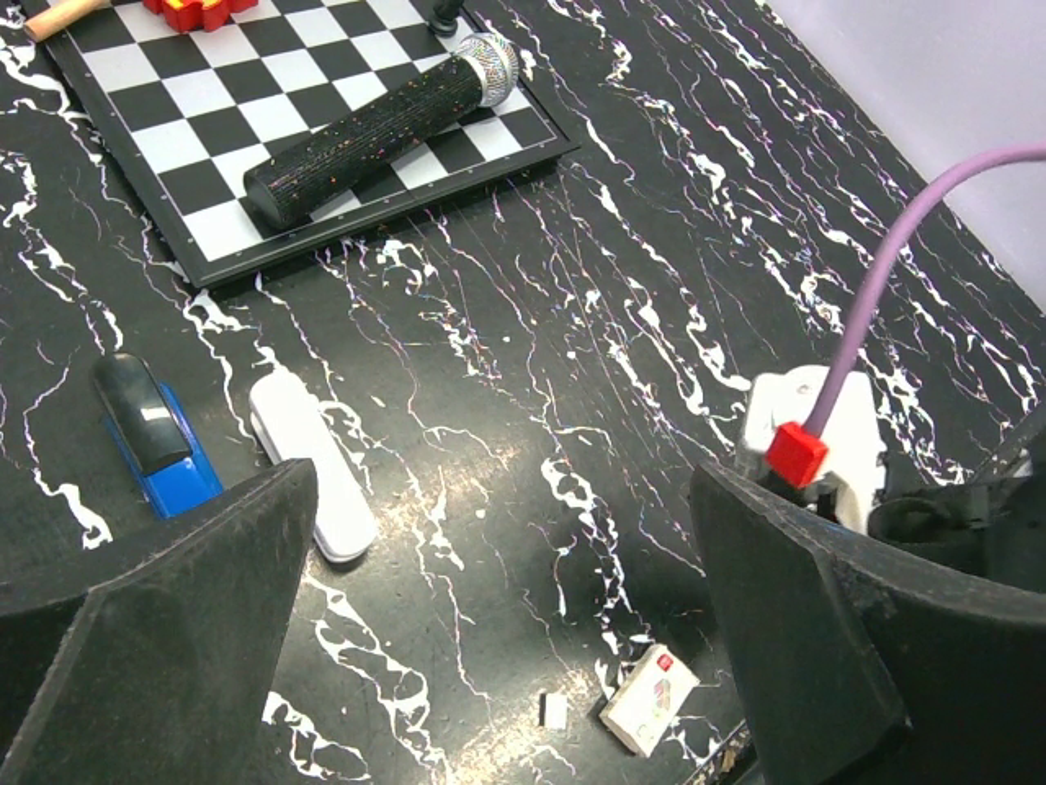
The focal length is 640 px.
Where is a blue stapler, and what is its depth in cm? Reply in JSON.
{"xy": [157, 442], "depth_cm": 31.1}
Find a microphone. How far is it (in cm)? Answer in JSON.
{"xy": [329, 162], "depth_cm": 40.3}
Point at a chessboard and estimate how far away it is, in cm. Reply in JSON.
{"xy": [193, 107], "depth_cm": 42.7}
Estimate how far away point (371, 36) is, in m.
0.50
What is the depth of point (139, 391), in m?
0.31
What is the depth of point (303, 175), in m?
0.39
